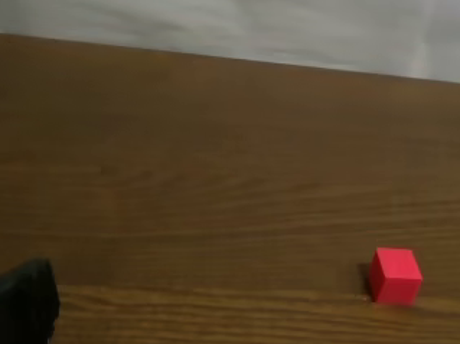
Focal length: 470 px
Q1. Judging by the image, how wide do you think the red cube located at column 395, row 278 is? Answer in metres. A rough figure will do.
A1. It measures about 0.03 m.

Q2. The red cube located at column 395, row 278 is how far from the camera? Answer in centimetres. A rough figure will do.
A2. Maybe 30 cm.

